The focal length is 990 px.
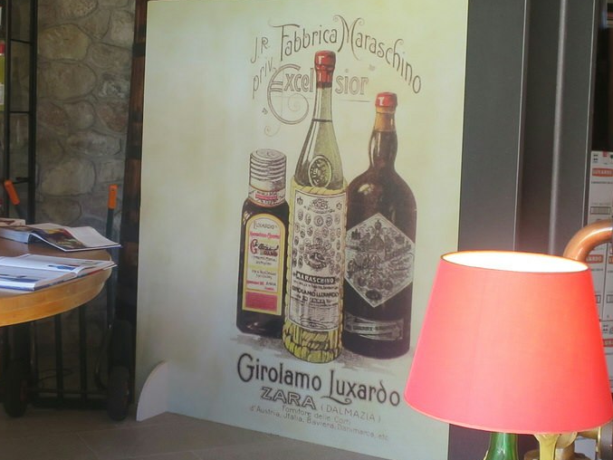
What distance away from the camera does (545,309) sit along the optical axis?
1.23m

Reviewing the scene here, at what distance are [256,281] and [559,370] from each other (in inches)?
121

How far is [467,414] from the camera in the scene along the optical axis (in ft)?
3.98

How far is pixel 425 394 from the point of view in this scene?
1268mm

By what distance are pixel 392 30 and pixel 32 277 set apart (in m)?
2.03

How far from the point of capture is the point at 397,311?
3971 mm

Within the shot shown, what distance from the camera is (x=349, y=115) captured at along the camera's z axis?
4.01 meters

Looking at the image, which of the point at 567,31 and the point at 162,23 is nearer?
the point at 567,31

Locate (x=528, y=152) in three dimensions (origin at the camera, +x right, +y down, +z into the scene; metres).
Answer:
(0.44, -0.16, 1.99)

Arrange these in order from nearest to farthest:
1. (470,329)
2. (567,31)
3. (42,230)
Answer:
(470,329) → (567,31) → (42,230)

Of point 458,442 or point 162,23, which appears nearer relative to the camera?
point 458,442

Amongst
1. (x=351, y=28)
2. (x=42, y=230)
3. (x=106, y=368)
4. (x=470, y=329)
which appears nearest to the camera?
(x=470, y=329)

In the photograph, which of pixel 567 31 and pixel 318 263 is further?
pixel 318 263

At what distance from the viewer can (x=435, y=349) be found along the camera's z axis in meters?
1.28

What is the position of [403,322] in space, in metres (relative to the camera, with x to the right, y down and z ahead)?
(0.38, 0.37, 3.96)

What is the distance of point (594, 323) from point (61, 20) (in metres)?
4.57

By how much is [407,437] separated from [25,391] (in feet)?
5.52

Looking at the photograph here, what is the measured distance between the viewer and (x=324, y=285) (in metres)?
4.07

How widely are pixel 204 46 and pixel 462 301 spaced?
3237mm

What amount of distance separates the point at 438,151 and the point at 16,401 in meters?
2.09

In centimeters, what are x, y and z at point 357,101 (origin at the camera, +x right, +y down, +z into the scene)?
(20, -52, 399)

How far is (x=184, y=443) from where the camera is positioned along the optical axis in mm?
4058

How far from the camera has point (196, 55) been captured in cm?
433
